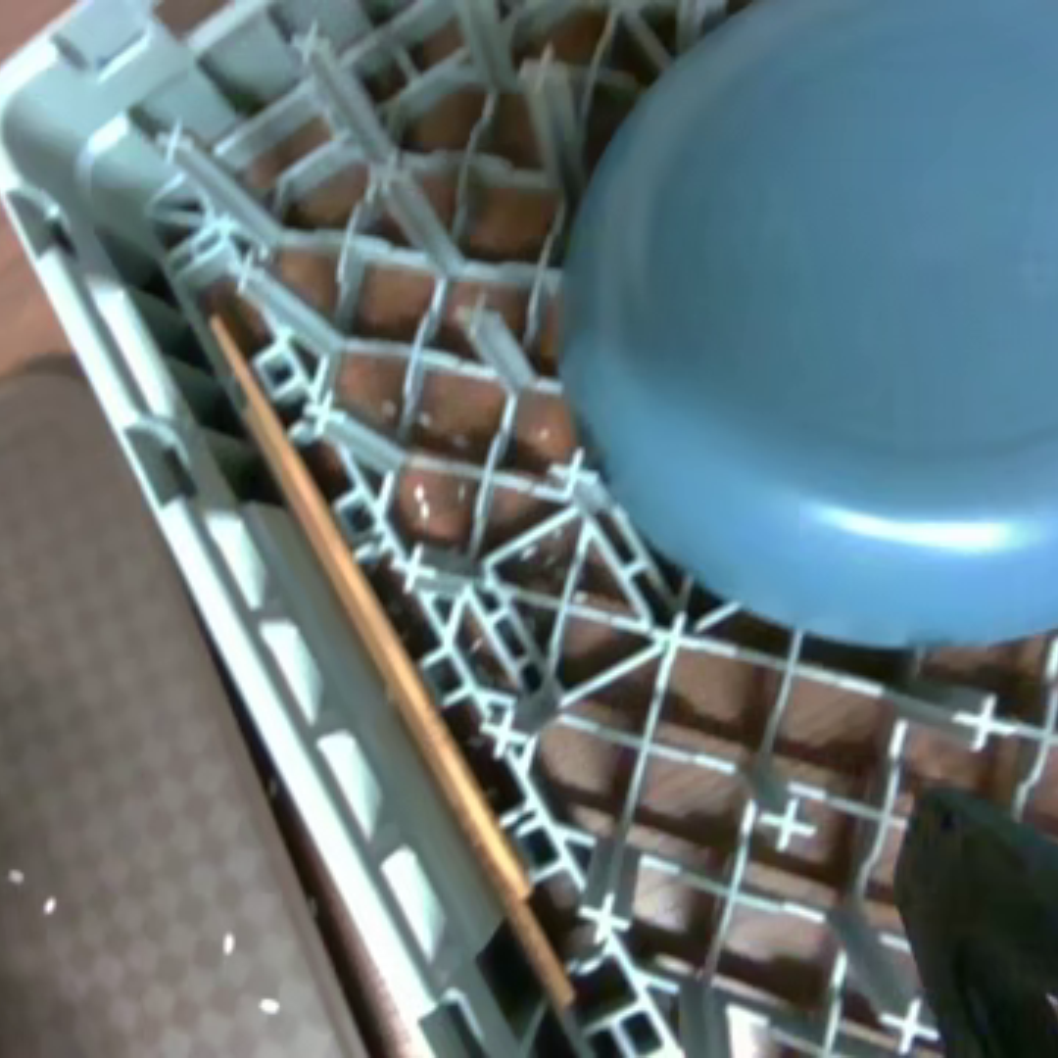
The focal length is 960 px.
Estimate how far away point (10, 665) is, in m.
0.40
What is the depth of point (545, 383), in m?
0.34
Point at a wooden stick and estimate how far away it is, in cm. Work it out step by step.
Location: (407, 689)
Opposite edges: (214, 322), (571, 1001)
Size in pixels = √((571 − 214)² + (1001 − 322)²) = 767 px
Actual size ≈ 27.5 cm
Distance = focal length × actual size / size in pixels = 960 × 27.5 / 767 = 34.4 cm
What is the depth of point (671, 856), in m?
0.33
